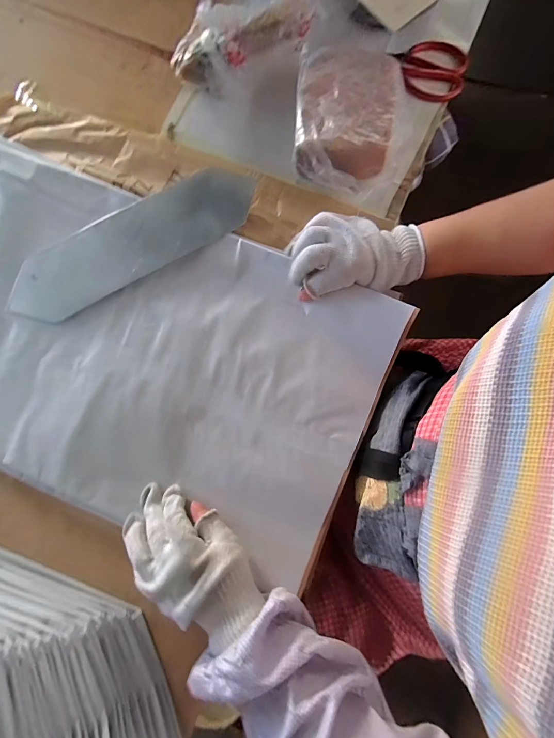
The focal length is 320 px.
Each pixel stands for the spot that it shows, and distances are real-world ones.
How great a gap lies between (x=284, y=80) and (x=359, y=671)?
2.286 ft

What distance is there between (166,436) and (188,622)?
0.584ft

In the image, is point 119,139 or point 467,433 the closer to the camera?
point 467,433

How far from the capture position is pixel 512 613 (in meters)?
0.17

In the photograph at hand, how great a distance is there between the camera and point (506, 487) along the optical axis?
0.676 feet

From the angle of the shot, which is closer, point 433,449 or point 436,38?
point 433,449

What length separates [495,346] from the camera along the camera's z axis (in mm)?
241

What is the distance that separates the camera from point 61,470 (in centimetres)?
35.1

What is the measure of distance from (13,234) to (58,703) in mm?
496

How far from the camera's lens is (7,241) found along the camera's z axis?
399 mm

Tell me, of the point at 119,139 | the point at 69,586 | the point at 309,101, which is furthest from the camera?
the point at 119,139

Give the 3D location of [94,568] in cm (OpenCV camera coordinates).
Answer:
(-20.3, 22.3, 34.8)

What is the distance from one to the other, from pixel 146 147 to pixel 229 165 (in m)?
0.12

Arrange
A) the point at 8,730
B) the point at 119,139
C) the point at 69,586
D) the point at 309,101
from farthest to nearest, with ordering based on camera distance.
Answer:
1. the point at 119,139
2. the point at 309,101
3. the point at 69,586
4. the point at 8,730

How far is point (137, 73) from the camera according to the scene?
1.569ft

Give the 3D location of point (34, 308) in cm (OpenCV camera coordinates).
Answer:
(-29.9, -7.4, 38.8)

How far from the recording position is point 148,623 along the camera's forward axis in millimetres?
341

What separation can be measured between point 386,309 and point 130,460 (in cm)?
33.4

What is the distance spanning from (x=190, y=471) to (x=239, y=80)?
0.53 m

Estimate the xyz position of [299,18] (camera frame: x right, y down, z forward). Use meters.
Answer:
(0.029, -0.452, 0.415)

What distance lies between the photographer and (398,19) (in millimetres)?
399

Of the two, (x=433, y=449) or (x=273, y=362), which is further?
(x=273, y=362)

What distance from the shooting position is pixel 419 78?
0.47 meters
